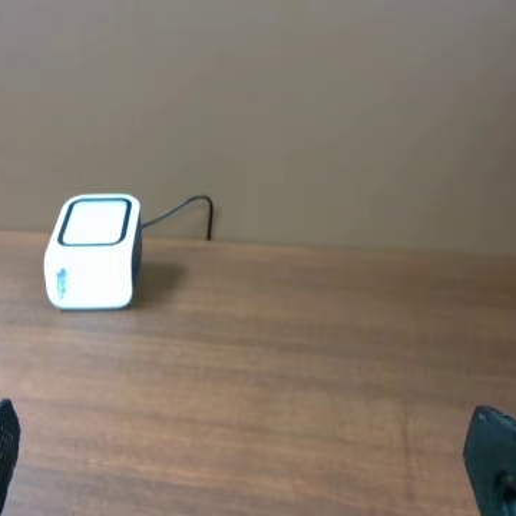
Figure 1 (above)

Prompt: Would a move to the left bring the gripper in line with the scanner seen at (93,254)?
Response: Yep

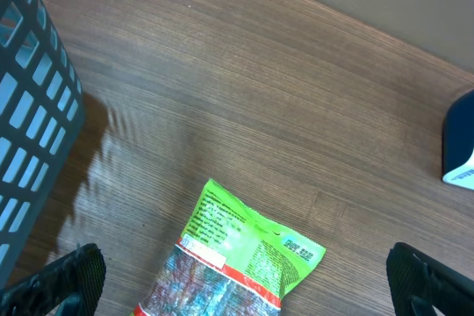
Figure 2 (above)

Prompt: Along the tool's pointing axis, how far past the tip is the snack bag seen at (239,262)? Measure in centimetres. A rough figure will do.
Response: 13

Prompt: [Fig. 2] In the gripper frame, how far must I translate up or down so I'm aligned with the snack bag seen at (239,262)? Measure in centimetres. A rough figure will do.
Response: 13 down

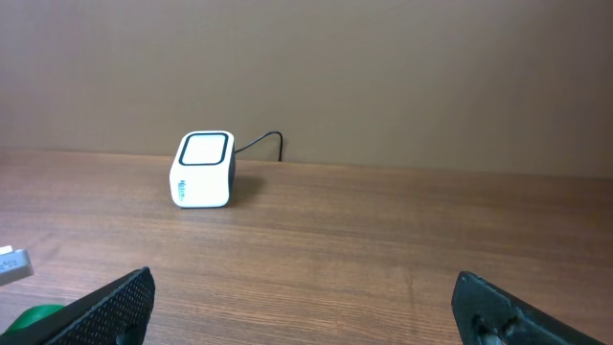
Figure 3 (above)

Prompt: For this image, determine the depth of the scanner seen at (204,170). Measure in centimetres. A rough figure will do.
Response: 47

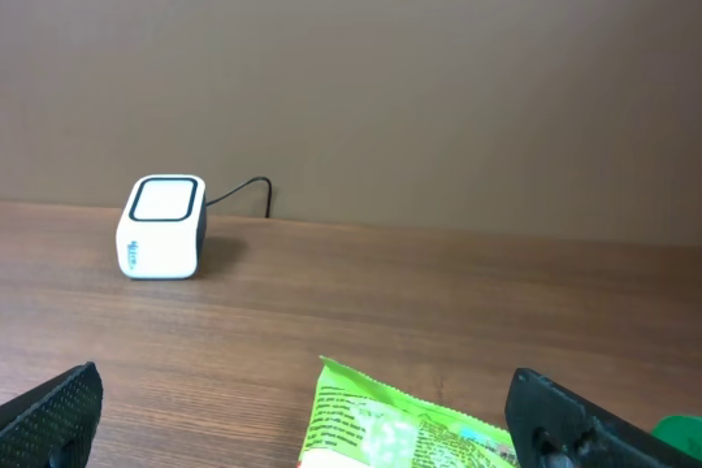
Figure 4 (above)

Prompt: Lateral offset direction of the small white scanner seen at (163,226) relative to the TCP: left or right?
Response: left

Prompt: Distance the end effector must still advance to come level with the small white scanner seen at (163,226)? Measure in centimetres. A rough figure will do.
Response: 36

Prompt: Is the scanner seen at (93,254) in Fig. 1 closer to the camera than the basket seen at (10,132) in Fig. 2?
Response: Nope

